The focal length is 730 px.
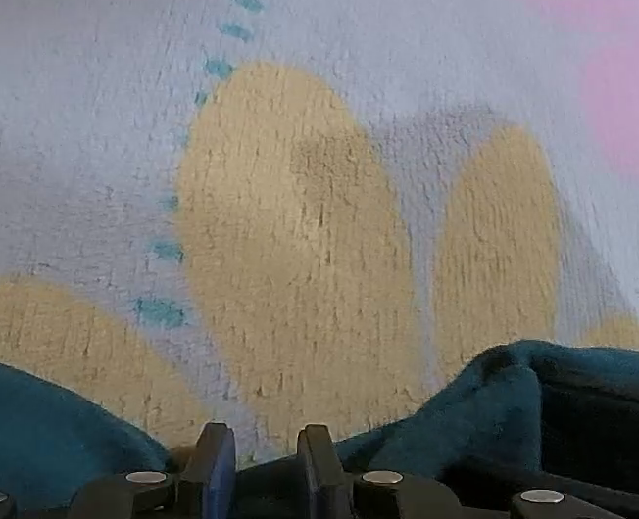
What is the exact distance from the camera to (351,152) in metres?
0.23

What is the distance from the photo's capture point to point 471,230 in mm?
231

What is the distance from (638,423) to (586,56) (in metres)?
0.22

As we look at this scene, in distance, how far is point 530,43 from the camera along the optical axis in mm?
308

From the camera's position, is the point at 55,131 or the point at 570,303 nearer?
the point at 55,131

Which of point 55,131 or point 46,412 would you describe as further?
point 55,131

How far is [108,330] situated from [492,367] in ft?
0.31

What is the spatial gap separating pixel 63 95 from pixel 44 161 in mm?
24

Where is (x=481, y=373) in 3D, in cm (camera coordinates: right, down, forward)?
(4.0, 2.8, 17.4)

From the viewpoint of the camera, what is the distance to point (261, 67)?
22.9 cm

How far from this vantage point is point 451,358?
8.01 inches

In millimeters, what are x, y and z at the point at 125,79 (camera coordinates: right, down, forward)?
(-56, -53, 204)

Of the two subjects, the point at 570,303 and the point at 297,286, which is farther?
the point at 570,303

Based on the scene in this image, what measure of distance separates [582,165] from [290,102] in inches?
4.93

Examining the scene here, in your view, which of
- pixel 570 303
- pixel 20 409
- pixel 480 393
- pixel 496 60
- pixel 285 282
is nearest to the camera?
pixel 20 409

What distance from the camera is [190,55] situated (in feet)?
0.72

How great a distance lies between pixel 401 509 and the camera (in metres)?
0.09

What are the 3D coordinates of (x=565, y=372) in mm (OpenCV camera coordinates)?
(62, 28, 173)

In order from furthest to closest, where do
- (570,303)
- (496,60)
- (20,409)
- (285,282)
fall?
1. (496,60)
2. (570,303)
3. (285,282)
4. (20,409)

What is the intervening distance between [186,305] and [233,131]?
6.0cm

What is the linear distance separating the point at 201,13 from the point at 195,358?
123mm

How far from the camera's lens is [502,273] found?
227 mm

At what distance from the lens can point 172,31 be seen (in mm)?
221
